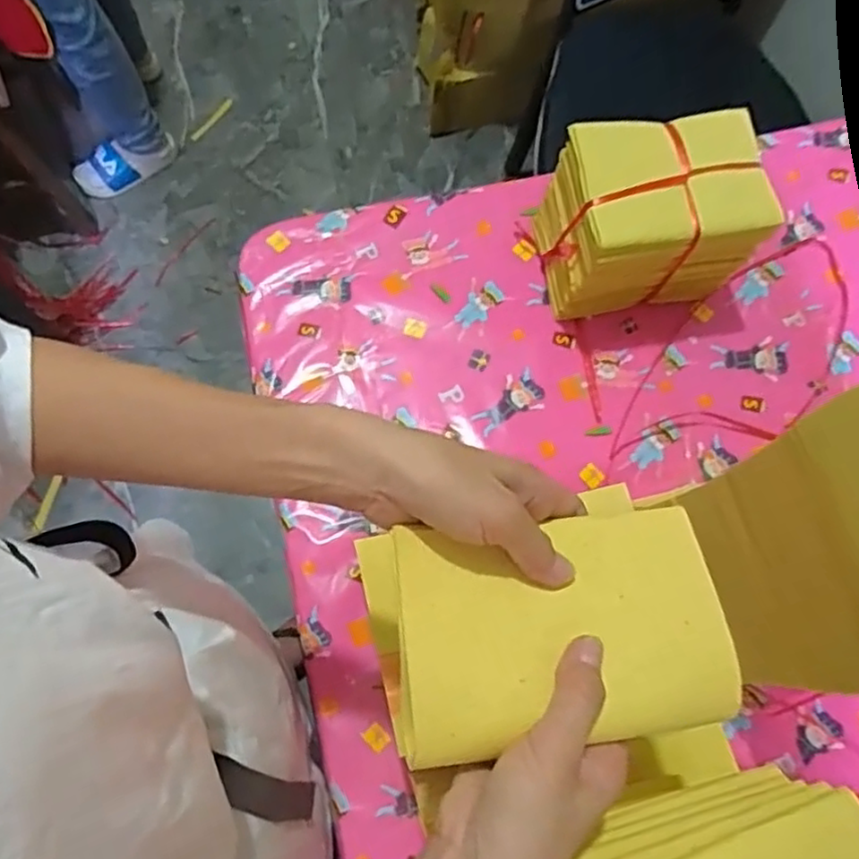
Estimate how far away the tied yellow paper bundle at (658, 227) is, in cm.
64.6
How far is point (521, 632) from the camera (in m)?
0.31
